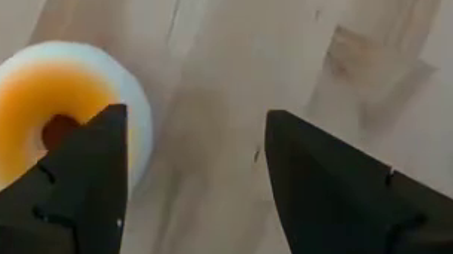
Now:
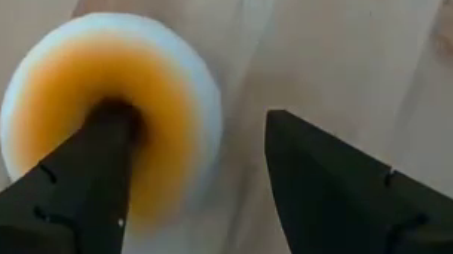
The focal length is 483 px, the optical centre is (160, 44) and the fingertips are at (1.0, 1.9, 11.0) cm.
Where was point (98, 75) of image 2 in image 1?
[52, 94]
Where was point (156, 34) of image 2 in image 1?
[100, 59]
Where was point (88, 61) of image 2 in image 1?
[43, 82]
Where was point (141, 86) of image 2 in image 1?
[87, 104]
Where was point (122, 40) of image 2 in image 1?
[72, 64]
